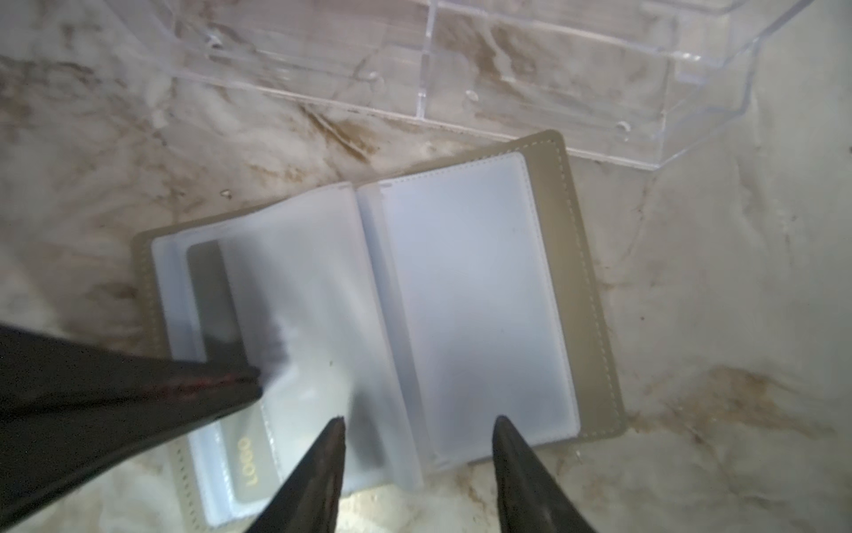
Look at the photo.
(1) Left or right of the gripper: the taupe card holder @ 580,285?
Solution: right
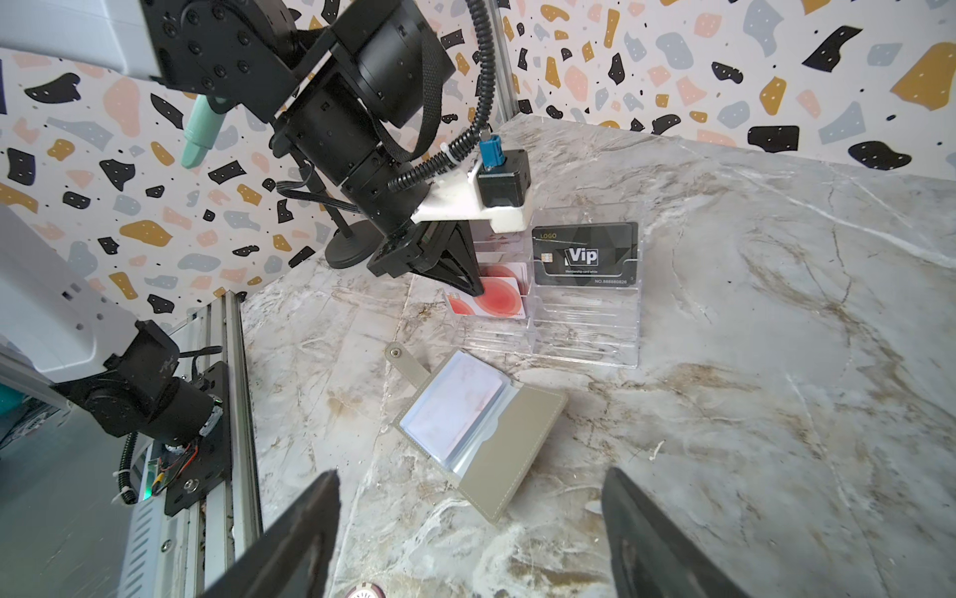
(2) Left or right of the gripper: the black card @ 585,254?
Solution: right
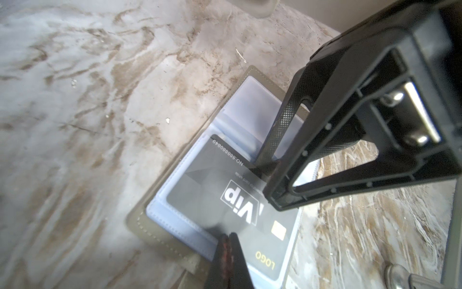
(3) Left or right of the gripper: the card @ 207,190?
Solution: left
